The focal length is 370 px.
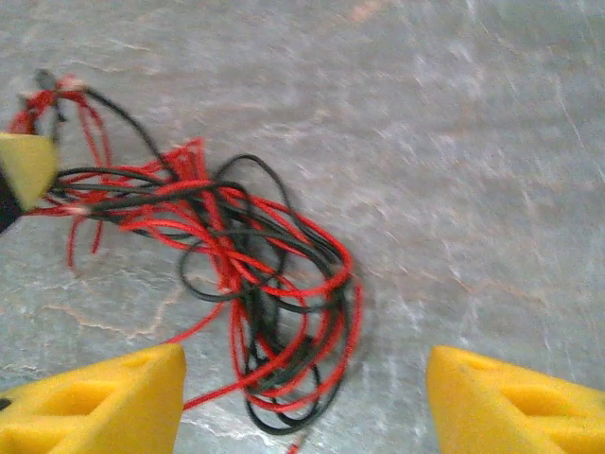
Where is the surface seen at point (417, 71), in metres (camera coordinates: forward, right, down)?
(0.208, 0.063, -0.086)

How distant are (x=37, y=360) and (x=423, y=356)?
0.248m

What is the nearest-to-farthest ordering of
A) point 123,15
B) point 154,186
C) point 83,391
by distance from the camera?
point 83,391
point 154,186
point 123,15

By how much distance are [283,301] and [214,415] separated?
2.90 inches

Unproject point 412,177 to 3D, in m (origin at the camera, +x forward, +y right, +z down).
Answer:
(0.196, 0.056, -0.025)

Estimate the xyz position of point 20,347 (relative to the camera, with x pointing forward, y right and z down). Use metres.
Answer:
(0.252, -0.197, 0.085)

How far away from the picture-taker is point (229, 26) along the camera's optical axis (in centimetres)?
26.0

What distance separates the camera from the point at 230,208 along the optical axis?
0.203 metres

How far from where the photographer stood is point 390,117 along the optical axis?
0.207 metres

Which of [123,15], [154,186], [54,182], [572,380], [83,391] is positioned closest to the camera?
[83,391]

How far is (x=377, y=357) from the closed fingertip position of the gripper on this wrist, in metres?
0.099

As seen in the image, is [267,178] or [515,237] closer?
[515,237]

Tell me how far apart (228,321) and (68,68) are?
0.257 metres

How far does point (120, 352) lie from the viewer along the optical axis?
227 mm

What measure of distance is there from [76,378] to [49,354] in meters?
0.221

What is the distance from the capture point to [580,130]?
0.176 metres

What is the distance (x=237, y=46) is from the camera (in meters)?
0.253

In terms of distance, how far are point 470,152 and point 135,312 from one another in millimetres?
216

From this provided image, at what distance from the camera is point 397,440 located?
170 mm

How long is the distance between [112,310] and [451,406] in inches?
8.73

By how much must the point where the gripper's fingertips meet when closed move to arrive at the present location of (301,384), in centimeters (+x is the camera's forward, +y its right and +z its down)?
(9.5, -0.3, 4.7)

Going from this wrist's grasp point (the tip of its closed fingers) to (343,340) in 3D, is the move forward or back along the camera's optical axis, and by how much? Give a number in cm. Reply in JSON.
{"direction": "forward", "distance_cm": 9.4}

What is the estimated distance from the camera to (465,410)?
0.073 metres

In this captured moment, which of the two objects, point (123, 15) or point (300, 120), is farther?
point (123, 15)

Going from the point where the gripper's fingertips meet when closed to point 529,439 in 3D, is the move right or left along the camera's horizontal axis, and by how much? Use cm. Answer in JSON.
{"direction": "right", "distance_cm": 3.3}

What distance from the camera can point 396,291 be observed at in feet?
0.608

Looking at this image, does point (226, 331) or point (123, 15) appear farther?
point (123, 15)
